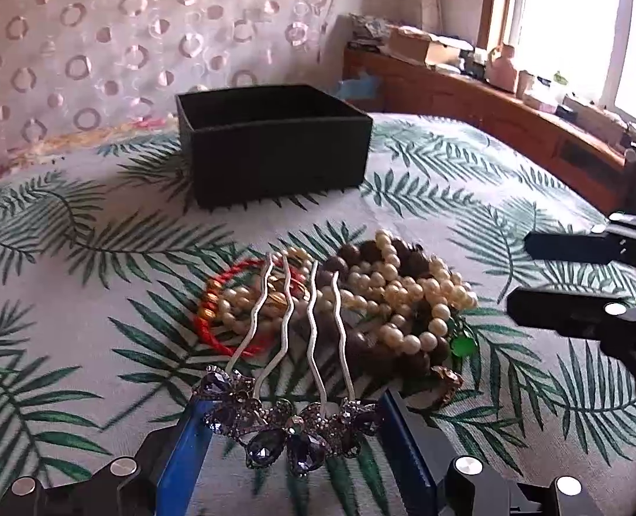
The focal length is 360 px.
Farther one, the spot at (505, 337) or the spot at (514, 210)? -> the spot at (514, 210)
How far into the scene is the spot at (240, 219), counting from the camera in cm? -> about 23.0cm
Figure out whether the spot at (222, 177) or the spot at (475, 30) is nearer the camera. -> the spot at (222, 177)
What's the distance to the spot at (7, 333) from the camera position in cm? -> about 13.7cm
Give me the range from the camera to the spot at (172, 191). Use cm. -> about 25.6cm
Determine the distance from the spot at (222, 177) to the spot at (240, 219). Use cm. -> about 3.1cm
